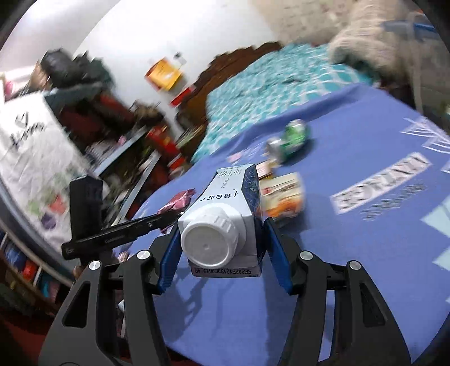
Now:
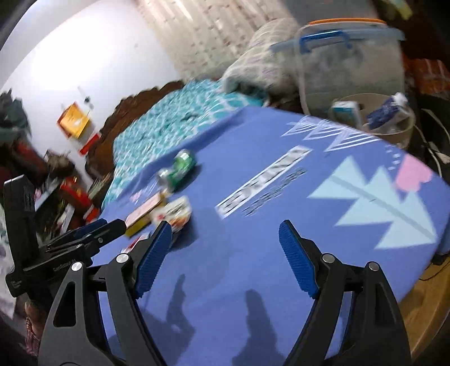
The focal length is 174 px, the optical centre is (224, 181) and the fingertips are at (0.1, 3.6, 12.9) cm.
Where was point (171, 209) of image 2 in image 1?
[281, 185]
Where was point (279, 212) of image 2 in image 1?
[395, 228]
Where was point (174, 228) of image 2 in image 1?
[285, 214]
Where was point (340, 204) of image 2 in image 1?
[442, 240]
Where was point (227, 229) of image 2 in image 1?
[345, 228]
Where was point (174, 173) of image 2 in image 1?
[288, 144]
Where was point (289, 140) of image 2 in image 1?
[407, 140]
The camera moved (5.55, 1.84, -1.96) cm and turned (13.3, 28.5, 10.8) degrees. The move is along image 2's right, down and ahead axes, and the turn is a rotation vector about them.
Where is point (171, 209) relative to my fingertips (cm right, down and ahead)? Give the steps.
Match in image 1: (281, 185)
Lens distortion: too large to triangulate
Depth by eye ≈ 31.5 cm
Right of the camera ≈ -10.0 cm
Down from the camera ≈ 5.4 cm
From the fingertips = (right, down, depth) − fingertips = (-10.0, 5.4, 31.5) − (0.1, 3.6, 12.9) = (-10.1, 1.8, 18.6) cm
Between the fingers? no
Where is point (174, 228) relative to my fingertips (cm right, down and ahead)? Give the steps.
Match in image 1: (285, 214)
Lens distortion: too large to triangulate
Depth by eye ≈ 22.9 cm
Right of the camera ≈ -7.1 cm
Down from the camera ≈ 6.6 cm
From the fingertips = (right, down, depth) − fingertips = (-7.1, 6.6, 22.9) − (0.1, 3.6, 12.9) = (-7.2, 3.0, 10.0) cm
Between the fingers? no
